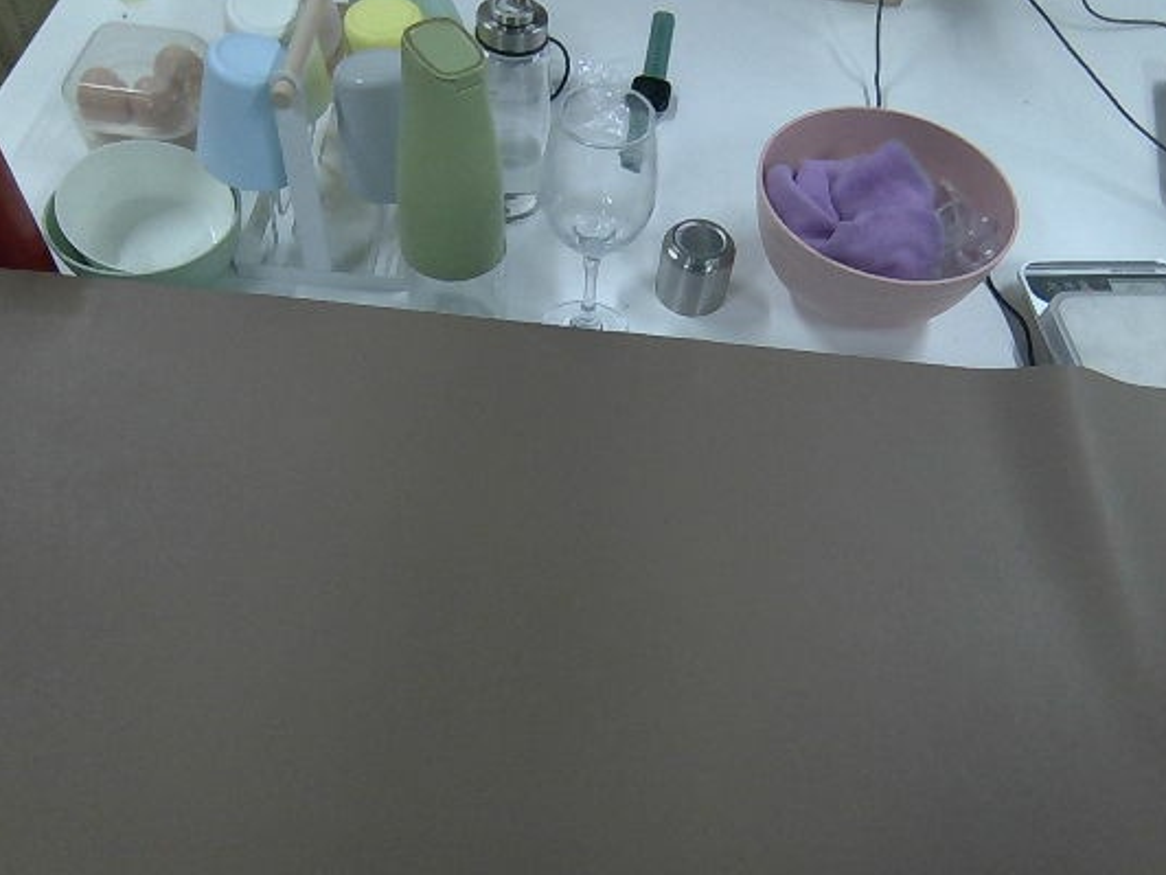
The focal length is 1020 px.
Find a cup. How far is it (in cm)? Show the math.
Pixel: (237, 137)
Edges: (239, 33), (242, 189)
Apparent span = √((242 − 239)² + (189 − 33)²) = 156 px
Physical span ≈ 10.1 cm
Depth = focal length × physical span ÷ apparent span = 1020 × 10.1 ÷ 156 = 66.0 cm
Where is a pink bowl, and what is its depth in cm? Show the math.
Pixel: (831, 290)
Edges: (757, 217), (1018, 217)
Apparent span = 1018 − 757 = 261 px
Physical span ≈ 19.7 cm
Depth = focal length × physical span ÷ apparent span = 1020 × 19.7 ÷ 261 = 77.0 cm
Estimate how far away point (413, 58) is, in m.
0.567
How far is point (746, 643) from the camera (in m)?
0.530
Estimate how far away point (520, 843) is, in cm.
46.4
